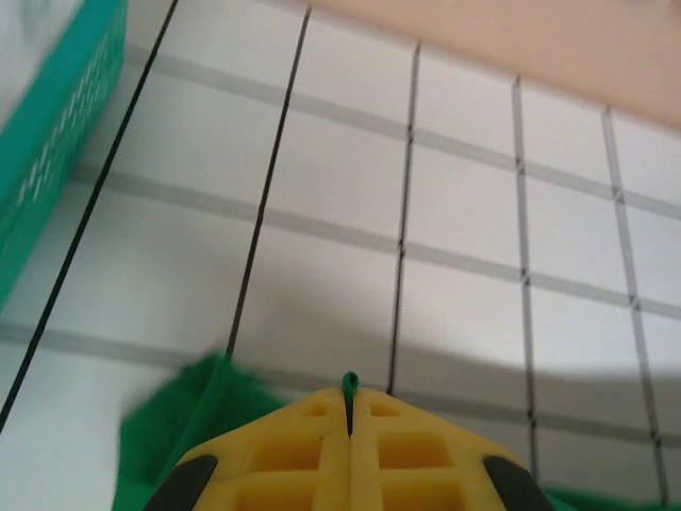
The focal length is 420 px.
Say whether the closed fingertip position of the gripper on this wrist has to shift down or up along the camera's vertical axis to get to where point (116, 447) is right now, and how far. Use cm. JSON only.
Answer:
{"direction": "down", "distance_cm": 6.2}

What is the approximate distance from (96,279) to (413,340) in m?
0.195

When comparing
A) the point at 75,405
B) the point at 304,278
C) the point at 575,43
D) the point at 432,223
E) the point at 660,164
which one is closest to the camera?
the point at 75,405

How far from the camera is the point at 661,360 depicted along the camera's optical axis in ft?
1.049

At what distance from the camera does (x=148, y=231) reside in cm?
25.6

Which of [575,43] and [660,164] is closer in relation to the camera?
[575,43]

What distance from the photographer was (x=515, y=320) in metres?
0.299

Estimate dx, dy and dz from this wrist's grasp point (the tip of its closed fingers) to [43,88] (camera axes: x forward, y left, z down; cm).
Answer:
(6.4, 11.3, -9.8)

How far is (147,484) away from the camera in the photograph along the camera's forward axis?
0.209 metres

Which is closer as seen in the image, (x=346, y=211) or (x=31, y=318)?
(x=31, y=318)

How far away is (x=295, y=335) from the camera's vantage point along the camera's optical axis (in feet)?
0.840

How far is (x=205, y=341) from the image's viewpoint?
0.242 m

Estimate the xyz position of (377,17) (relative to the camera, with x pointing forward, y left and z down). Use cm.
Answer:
(35.2, -3.3, -20.2)

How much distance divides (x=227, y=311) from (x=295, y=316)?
0.135 ft

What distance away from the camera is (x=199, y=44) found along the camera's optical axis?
31.5 centimetres

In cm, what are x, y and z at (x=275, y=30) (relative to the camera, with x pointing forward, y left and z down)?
(33.9, 5.1, -18.4)

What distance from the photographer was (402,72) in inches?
14.09

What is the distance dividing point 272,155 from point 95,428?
19.6 cm

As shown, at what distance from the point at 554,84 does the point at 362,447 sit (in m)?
0.427

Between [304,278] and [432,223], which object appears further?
[432,223]

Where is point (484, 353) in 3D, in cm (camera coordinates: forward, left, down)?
(28.4, -9.9, 6.5)

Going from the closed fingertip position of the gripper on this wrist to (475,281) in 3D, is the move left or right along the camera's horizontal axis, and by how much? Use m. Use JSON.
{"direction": "right", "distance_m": 0.097}

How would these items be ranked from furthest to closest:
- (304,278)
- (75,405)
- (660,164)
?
(660,164) → (304,278) → (75,405)

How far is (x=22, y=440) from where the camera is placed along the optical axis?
0.204 m

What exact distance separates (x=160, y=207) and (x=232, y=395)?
0.407 ft

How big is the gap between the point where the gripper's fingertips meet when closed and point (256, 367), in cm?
16.0

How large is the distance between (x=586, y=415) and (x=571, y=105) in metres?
0.283
